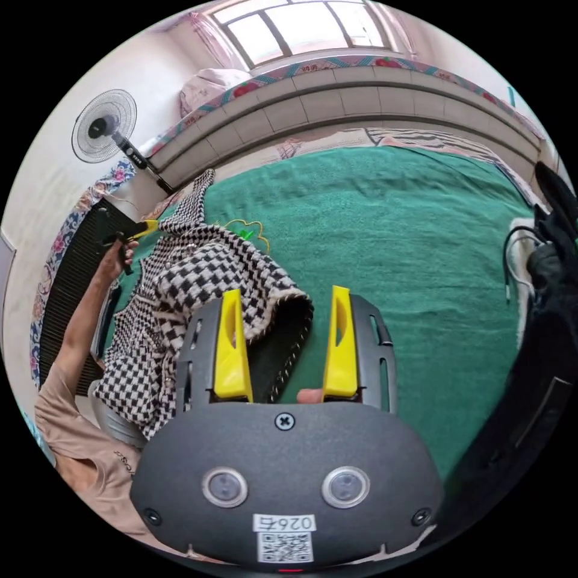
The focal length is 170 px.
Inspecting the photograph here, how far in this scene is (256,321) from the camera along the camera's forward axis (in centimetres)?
22.8

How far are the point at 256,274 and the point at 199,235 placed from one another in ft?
0.719

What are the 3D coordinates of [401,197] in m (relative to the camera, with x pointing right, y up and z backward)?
(0.208, 0.175, -0.236)

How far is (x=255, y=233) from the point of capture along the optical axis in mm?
332

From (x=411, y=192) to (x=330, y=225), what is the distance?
0.179 metres

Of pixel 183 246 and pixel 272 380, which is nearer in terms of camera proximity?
pixel 272 380

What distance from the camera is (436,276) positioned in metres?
0.177

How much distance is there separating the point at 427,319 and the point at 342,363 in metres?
0.180

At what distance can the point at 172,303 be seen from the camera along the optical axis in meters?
0.204

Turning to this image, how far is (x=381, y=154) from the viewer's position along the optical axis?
27.7 centimetres

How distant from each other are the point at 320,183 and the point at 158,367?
0.511 m

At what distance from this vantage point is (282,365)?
0.666 feet

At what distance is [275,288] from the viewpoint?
0.713ft

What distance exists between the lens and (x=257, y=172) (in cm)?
43.1

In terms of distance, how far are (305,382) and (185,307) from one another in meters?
0.185

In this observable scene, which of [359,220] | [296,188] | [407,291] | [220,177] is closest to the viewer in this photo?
[407,291]

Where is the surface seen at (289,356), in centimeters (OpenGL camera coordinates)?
(0.4, -7.8, -20.5)

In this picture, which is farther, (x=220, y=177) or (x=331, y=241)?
(x=220, y=177)

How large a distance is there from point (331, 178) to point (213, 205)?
0.357 m

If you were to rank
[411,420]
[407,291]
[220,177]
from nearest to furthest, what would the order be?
[411,420] → [407,291] → [220,177]

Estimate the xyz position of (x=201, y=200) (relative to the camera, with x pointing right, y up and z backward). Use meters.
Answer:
(-0.285, 0.315, -0.474)

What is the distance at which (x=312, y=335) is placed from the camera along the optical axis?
0.702 ft

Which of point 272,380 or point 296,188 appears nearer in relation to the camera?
point 272,380
